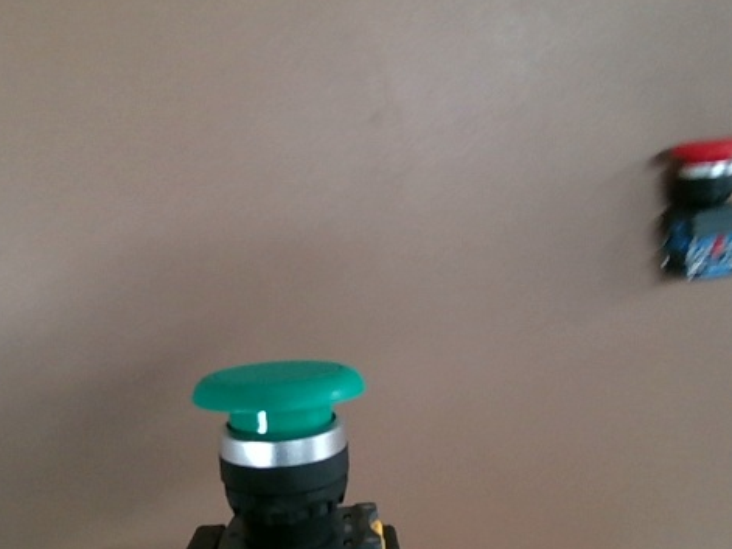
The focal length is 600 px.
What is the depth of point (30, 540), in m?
0.40
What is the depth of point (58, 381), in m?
0.37
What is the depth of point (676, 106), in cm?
35.1
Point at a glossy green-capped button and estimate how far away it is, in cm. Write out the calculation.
Position in the image: (280, 400)
Opposite edges: (193, 400), (345, 400)
Size in pixels = 345 - 193 = 152 px
True size ~ 3.3 cm
Distance = focal length * true size / size in pixels = 600 * 3.3 / 152 = 13.0 cm
